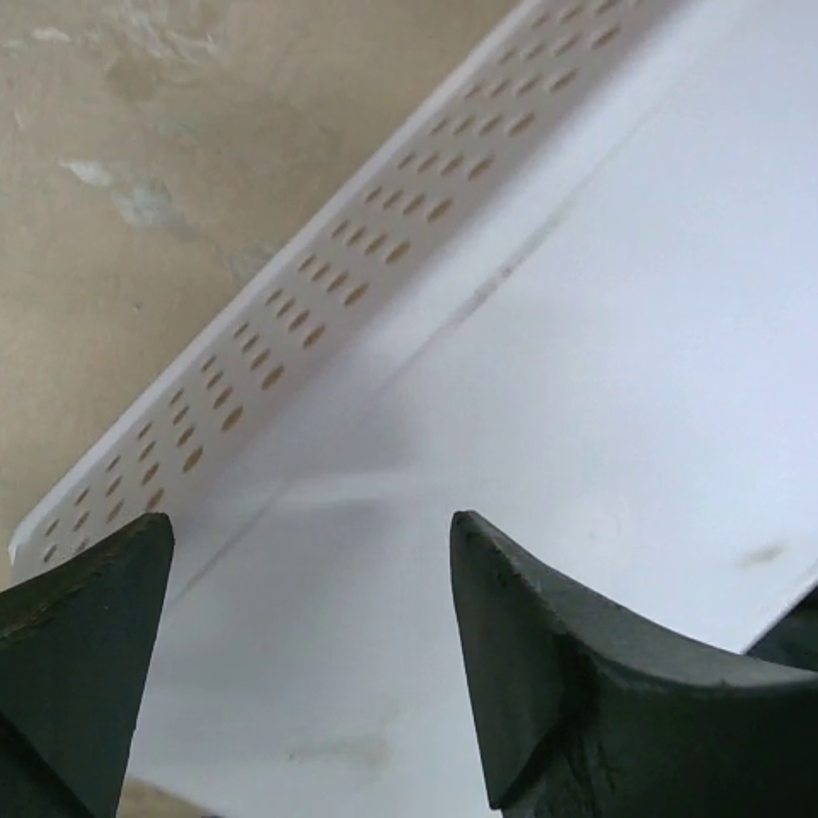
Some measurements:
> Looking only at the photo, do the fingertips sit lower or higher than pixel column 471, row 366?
lower
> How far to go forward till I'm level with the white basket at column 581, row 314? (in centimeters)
4.6 cm
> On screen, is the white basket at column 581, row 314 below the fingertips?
no
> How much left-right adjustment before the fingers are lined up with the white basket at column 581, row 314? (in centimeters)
6.7 cm to the right
